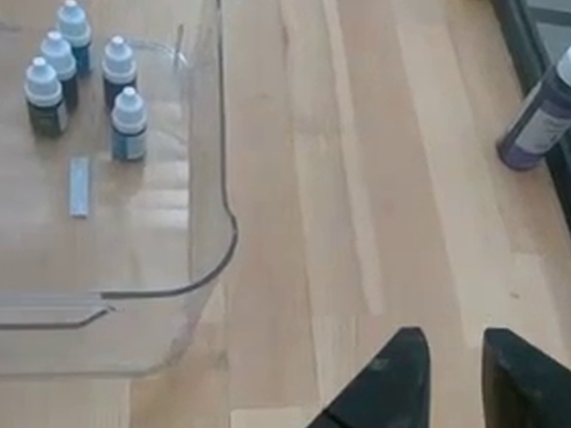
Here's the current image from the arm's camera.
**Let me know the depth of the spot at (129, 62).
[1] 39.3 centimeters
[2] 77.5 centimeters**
1

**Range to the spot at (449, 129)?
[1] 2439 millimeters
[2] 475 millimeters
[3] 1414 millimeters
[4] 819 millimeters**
2

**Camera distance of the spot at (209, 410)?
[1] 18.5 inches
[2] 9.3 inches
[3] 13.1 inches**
3

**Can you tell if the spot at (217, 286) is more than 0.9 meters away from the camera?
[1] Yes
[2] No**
2

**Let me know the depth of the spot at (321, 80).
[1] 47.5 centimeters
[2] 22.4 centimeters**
1

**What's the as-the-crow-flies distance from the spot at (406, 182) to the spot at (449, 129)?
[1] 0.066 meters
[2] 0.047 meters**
1

